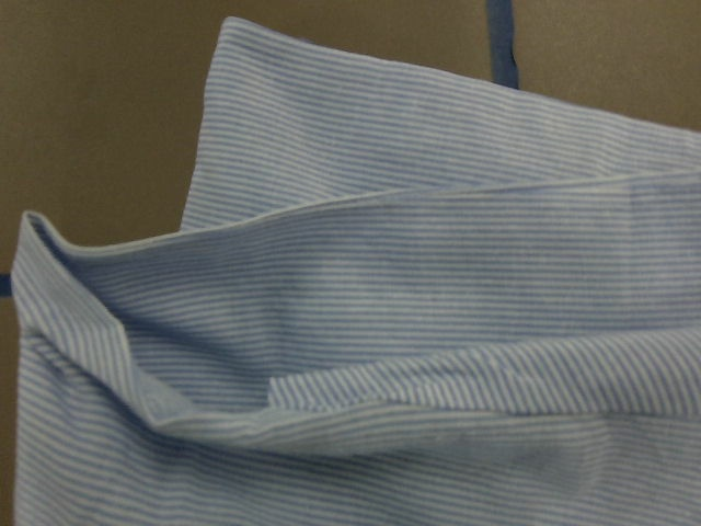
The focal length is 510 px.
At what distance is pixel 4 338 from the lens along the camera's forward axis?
20.8 centimetres

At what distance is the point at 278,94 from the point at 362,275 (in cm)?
7.7

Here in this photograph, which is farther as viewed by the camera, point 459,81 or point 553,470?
point 459,81

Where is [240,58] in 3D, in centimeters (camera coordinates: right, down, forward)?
(-4.3, -7.9, 19.6)

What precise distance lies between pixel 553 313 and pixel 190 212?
0.448 ft

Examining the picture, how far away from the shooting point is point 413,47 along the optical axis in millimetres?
200

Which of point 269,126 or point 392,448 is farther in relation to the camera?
point 269,126

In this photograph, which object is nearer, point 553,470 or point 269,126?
point 553,470

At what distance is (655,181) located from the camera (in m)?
0.175

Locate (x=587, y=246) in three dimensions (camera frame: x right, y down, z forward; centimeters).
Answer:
(8.1, -0.5, 17.4)

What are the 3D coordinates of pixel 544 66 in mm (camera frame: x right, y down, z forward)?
(73, -74, 192)

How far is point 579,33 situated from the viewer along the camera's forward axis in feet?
0.630

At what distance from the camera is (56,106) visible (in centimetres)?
21.8

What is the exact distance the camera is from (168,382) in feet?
0.596

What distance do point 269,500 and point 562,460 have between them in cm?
9.7

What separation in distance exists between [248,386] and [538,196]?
123mm

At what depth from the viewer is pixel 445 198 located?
0.586 feet

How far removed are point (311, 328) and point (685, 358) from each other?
12.2 cm

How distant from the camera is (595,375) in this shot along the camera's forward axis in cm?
16.2

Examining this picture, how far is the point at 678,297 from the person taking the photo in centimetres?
17.0

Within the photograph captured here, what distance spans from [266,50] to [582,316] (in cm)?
15.2
